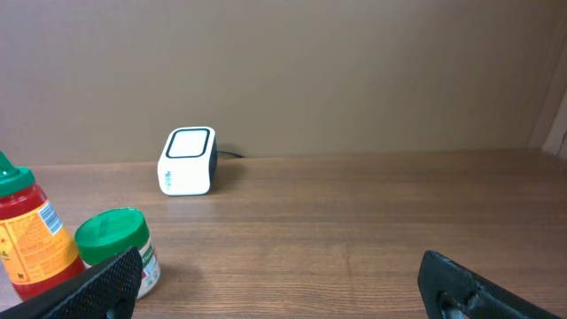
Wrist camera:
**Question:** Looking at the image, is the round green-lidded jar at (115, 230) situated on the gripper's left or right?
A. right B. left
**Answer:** B.

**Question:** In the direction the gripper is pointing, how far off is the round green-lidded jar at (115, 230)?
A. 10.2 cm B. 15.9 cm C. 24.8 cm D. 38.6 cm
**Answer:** B.

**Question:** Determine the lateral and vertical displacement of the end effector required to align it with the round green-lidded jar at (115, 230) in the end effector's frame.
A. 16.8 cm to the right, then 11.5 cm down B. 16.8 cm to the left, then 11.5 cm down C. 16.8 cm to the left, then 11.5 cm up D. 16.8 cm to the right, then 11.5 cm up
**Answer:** B.

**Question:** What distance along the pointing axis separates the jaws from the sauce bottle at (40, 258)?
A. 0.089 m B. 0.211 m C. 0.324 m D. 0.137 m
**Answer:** D.

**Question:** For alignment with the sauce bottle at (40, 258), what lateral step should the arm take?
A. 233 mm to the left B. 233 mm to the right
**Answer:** A.

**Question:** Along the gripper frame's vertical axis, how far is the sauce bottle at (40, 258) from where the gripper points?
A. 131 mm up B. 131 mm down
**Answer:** B.

